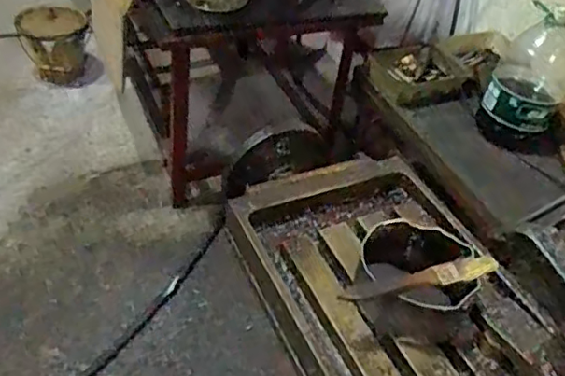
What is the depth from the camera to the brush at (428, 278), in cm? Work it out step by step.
Edge pixels: (339, 295), (497, 263)
Physical size parallel to the image plane ≈ 14.4 cm
Apparent size = √((497 − 339)² + (295 − 263)²) = 161 px
Focal length ≈ 580 px
Depth = focal length × physical size / apparent size = 580 × 14.4 / 161 = 51.9 cm
